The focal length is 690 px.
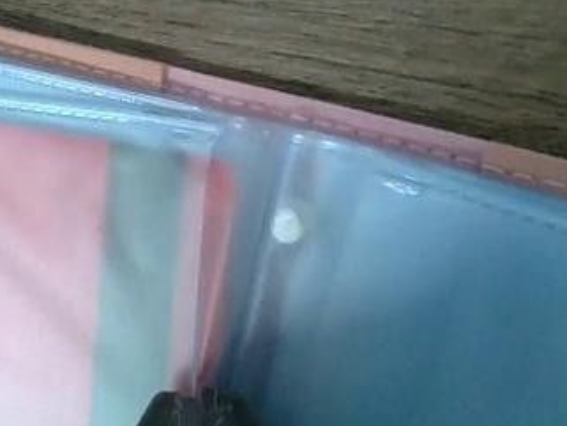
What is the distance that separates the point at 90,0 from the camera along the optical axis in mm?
99

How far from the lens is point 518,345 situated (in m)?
0.08

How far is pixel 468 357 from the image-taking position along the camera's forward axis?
3.23 inches

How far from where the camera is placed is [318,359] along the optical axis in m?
0.09

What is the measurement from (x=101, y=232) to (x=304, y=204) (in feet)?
0.09

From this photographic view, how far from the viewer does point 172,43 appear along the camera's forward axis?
0.10 metres

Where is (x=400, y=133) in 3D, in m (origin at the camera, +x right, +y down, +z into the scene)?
(0.014, -0.010, 0.087)

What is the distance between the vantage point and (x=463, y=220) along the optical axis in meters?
0.08

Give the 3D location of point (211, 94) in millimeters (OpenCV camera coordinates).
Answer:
(-10, -16, 94)

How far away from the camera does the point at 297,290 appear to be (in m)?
0.09

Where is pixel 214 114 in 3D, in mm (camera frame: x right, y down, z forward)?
(-9, -13, 88)

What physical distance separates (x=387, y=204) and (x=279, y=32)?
0.03 metres

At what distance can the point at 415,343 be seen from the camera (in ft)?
0.28

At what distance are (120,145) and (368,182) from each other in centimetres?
3.3

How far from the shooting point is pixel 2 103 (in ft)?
0.31

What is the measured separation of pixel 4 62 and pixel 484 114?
65 mm

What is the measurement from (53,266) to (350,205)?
0.04 meters

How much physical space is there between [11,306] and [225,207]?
37 millimetres
